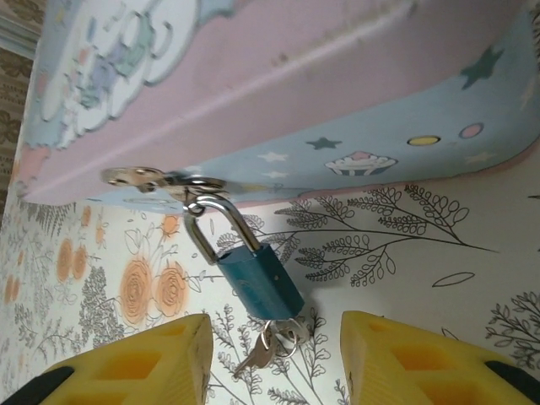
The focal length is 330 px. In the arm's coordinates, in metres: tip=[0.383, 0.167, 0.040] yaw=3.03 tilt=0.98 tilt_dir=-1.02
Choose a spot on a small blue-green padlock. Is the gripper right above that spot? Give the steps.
Small blue-green padlock: at (257, 279)
Spot straight below the gripper: (328, 321)
Gap right in the image ≈ -0.009 m
Gap up in the image ≈ 0.013 m
Image right, in the arm's axes = (cos(yaw), sin(yaw)) = (cos(3.03), sin(3.03)) = (-0.994, 0.111)
Image up, in the arm's axes = (-sin(yaw), cos(yaw)) = (-0.111, -0.994)
Move = gap right * image right + gap up * image up = -0.009 * (-0.994, 0.111) + 0.013 * (-0.111, -0.994) = (0.008, -0.014) m
Target = tip + move = (0.383, 0.167) + (0.008, -0.014) = (0.391, 0.153) m
Distance to move = sqrt(0.008^2 + (-0.014)^2) = 0.016 m
Lined up (within 0.02 m)? 0.016 < 0.02, so yes
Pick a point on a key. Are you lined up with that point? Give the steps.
Key: at (272, 348)
Spot straight below the gripper: (328, 321)
Gap right in the image ≈ -0.025 m
Gap up in the image ≈ -0.011 m
Image right, in the arm's axes = (cos(yaw), sin(yaw)) = (cos(3.03), sin(3.03)) = (-0.994, 0.111)
Image up, in the arm's axes = (-sin(yaw), cos(yaw)) = (-0.111, -0.994)
Move = gap right * image right + gap up * image up = -0.025 * (-0.994, 0.111) + (-0.011) * (-0.111, -0.994) = (0.026, 0.008) m
Target = tip + move = (0.383, 0.167) + (0.026, 0.008) = (0.409, 0.175) m
Distance to move = sqrt(0.026^2 + 0.008^2) = 0.027 m
Lined up (within 0.02 m)? 0.027 >= 0.02, so no
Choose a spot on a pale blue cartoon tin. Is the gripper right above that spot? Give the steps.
Pale blue cartoon tin: at (278, 76)
Spot straight below the gripper: (328, 321)
Gap right in the image ≈ 0.042 m (measured in the arm's xy plane; from this camera angle, the point appears left of the landing spot)
Gap up in the image ≈ 0.036 m
Image right, in the arm's axes = (cos(yaw), sin(yaw)) = (cos(3.03), sin(3.03)) = (-0.994, 0.111)
Image up, in the arm's axes = (-sin(yaw), cos(yaw)) = (-0.111, -0.994)
Move = gap right * image right + gap up * image up = 0.042 * (-0.994, 0.111) + 0.036 * (-0.111, -0.994) = (-0.046, -0.031) m
Target = tip + move = (0.383, 0.167) + (-0.046, -0.031) = (0.337, 0.136) m
Distance to move = sqrt((-0.046)^2 + (-0.031)^2) = 0.055 m
Lined up (within 0.02 m)? 0.055 >= 0.02, so no
